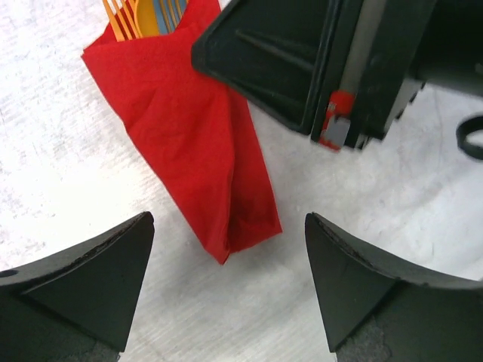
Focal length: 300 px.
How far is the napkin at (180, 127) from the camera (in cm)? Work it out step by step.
Physical size ≈ 13.9 cm
Endpoints: (152, 37), (222, 263)
Size in pixels = √((222 − 152)² + (263 − 37)²) = 237 px
Depth = focal length × physical size ÷ size in pixels = 300 × 13.9 ÷ 237 = 17.6 cm
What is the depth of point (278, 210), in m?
0.209
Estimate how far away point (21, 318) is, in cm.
6.0
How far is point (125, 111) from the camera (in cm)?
17.4
